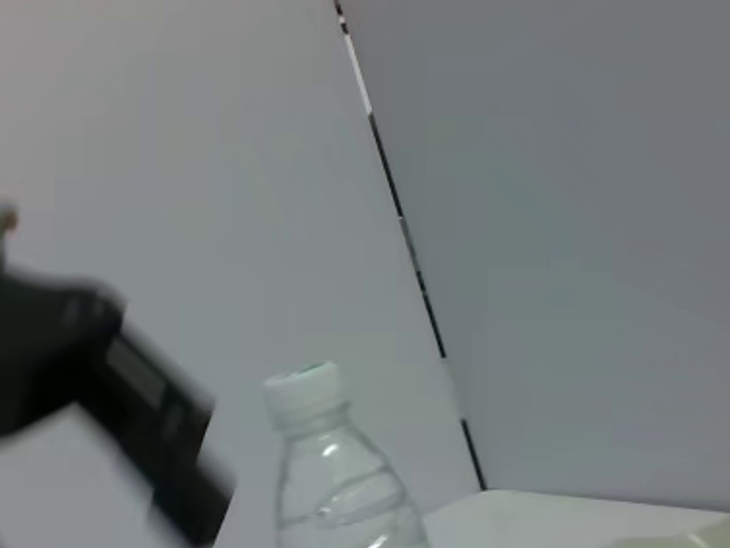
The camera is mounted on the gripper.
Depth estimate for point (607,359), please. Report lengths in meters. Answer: 0.769
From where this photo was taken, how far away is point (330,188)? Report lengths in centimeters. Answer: 90.8
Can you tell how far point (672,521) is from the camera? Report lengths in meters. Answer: 0.719
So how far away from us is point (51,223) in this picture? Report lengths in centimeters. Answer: 81.8
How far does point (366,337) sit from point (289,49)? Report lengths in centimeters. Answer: 22.8
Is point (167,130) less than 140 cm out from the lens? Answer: yes
